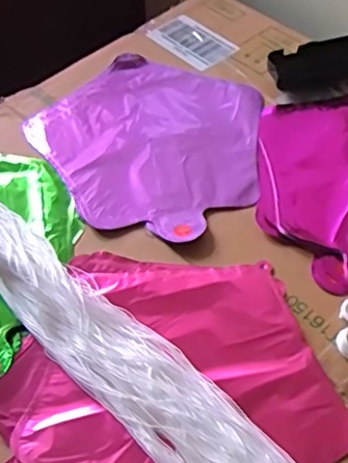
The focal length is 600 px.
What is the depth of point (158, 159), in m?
0.605
